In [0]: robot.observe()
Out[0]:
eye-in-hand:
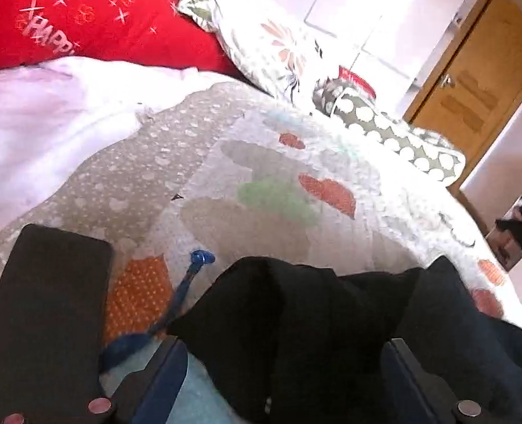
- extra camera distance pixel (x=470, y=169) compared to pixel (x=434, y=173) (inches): 81.6
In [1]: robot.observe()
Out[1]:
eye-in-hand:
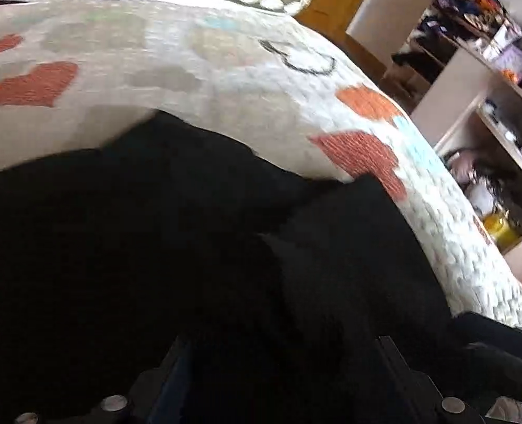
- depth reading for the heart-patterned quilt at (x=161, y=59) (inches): 11.5
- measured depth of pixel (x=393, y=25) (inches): 89.7
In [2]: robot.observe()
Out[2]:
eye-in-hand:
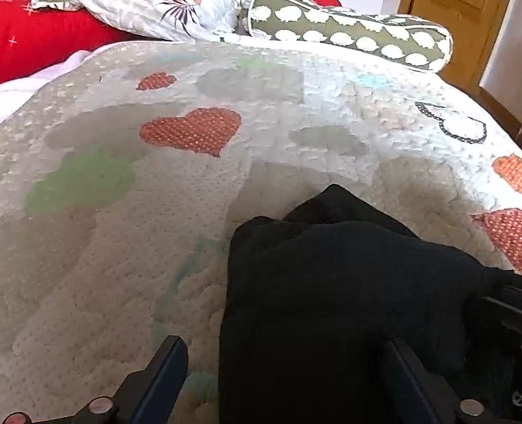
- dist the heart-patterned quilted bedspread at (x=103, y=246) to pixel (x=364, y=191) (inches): 7.1
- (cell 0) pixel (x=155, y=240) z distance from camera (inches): 9.8
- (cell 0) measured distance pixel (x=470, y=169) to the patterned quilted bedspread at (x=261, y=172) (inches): 129.1
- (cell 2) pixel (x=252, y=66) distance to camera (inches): 15.2
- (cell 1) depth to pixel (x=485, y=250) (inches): 10.5
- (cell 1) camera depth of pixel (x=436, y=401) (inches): 2.4
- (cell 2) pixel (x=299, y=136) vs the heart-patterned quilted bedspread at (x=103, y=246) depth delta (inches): 4.2
